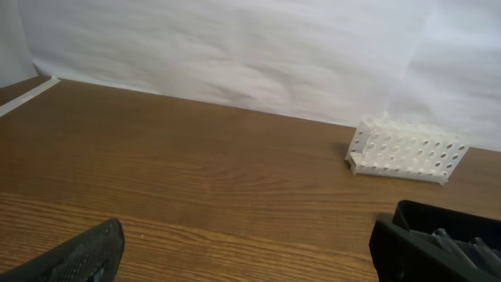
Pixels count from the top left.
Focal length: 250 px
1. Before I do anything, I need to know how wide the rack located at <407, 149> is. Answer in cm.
~10.2 cm
